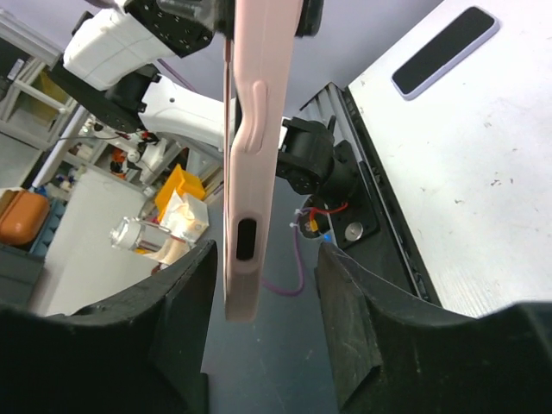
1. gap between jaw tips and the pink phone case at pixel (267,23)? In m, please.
about 0.098 m
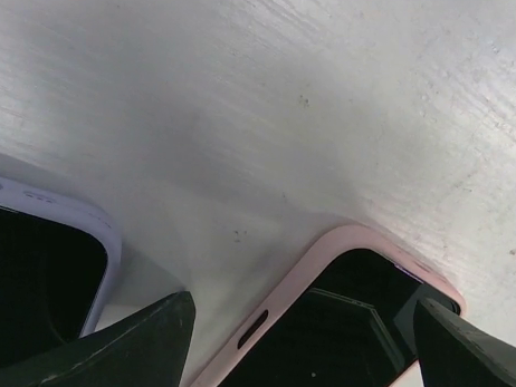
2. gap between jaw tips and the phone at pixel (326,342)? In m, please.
about 0.025 m
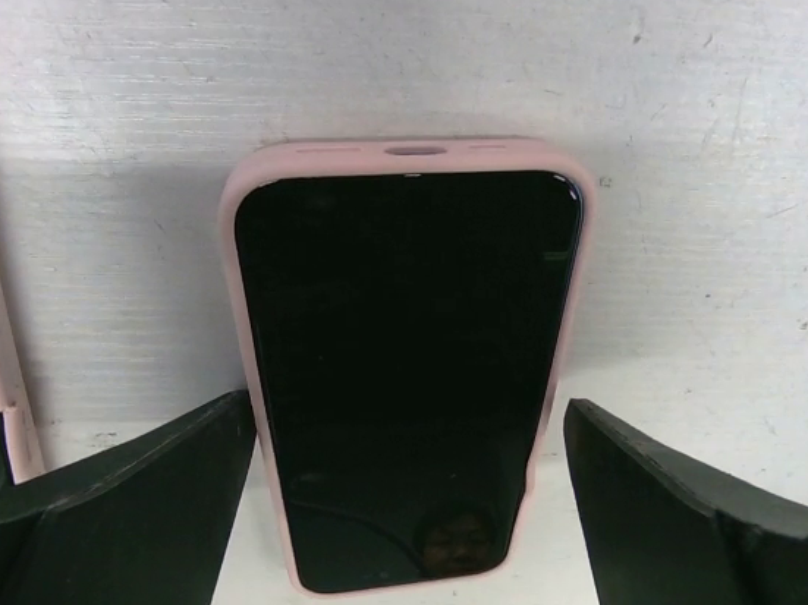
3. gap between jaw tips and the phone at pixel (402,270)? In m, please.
about 0.044 m
